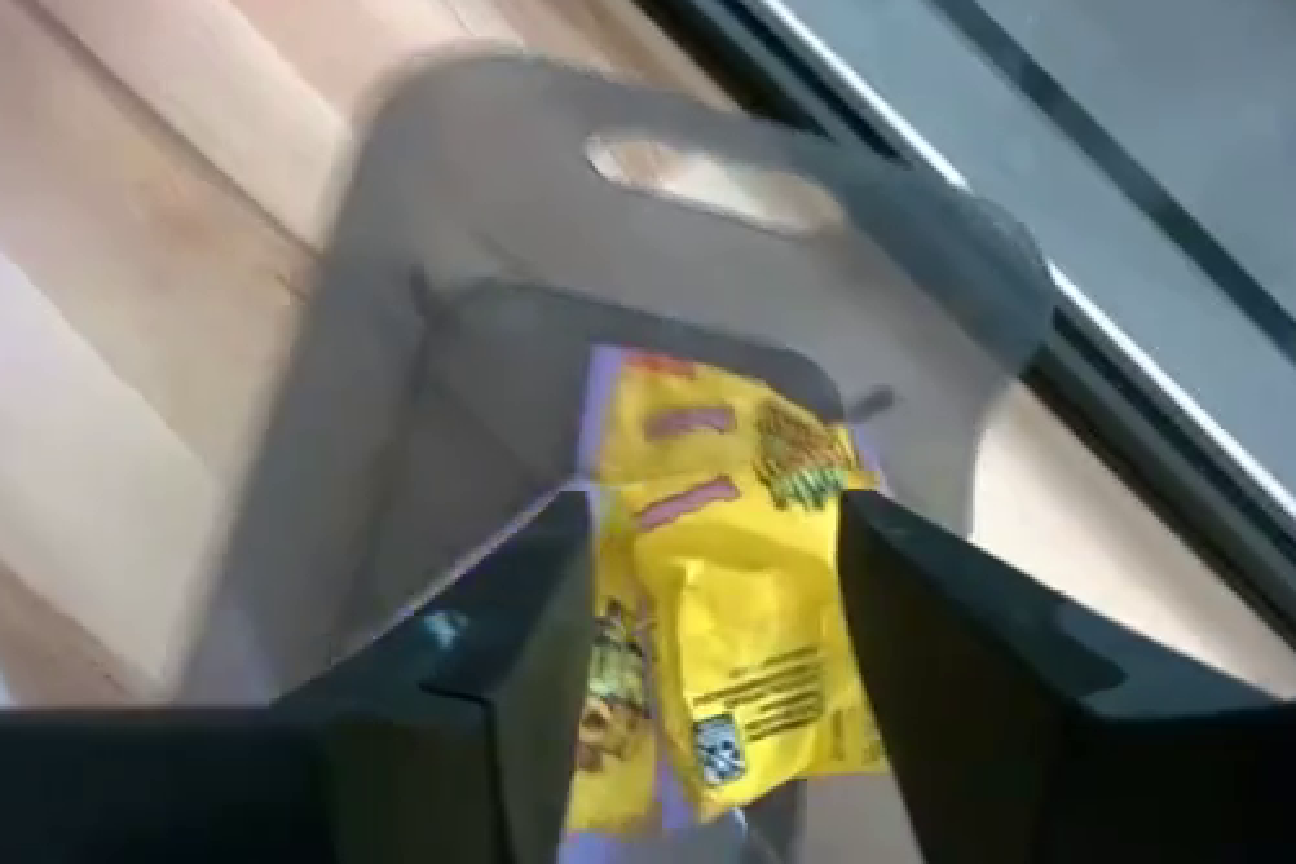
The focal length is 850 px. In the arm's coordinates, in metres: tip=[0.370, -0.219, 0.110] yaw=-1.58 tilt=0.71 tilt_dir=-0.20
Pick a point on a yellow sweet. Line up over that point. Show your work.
Yellow sweet: pixel (728, 567)
Spot straight below the gripper: (646, 598)
Gap right in the picture ≈ 0.018 m
Gap up in the picture ≈ 0.006 m
Picture right, in the arm's axes = (cos(yaw), sin(yaw)) = (cos(-1.58), sin(-1.58)) = (-0.009, -1.000)
Picture up, in the arm's axes = (-sin(yaw), cos(yaw)) = (1.000, -0.009)
Move = gap right · picture right + gap up · picture up = 0.018 · (-0.009, -1.000) + 0.006 · (1.000, -0.009) = (0.006, -0.018) m
Target = tip + move = (0.370, -0.219) + (0.006, -0.018) = (0.376, -0.237) m
Distance to move = √(0.006² + (-0.018)²) = 0.019 m
Lined up to begin with (within 0.02 m)? 0.019 < 0.02, so yes
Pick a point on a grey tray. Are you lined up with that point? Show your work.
Grey tray: pixel (355, 399)
Spot straight below the gripper: (646, 598)
Gap right in the picture ≈ -0.071 m
Gap up in the picture ≈ 0.051 m
Picture right, in the arm's axes = (cos(yaw), sin(yaw)) = (cos(-1.58), sin(-1.58)) = (-0.009, -1.000)
Picture up, in the arm's axes = (-sin(yaw), cos(yaw)) = (1.000, -0.009)
Move = gap right · picture right + gap up · picture up = -0.071 · (-0.009, -1.000) + 0.051 · (1.000, -0.009) = (0.052, 0.071) m
Target = tip + move = (0.370, -0.219) + (0.052, 0.071) = (0.422, -0.148) m
Distance to move = √(0.052² + 0.071²) = 0.088 m
Lined up (within 0.02 m)? 0.088 ≥ 0.02, so no
